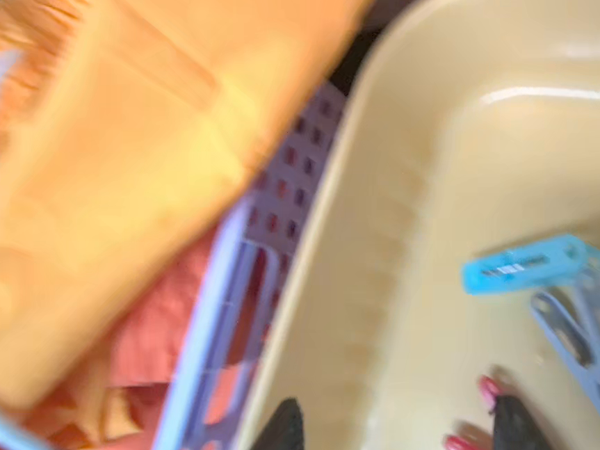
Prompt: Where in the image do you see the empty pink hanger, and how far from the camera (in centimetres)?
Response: Not found.

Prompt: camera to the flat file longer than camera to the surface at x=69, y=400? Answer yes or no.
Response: Not visible.

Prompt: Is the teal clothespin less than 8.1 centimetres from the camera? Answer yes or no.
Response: No.

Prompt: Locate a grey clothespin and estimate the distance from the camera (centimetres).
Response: x=596, y=365, 15.8 centimetres

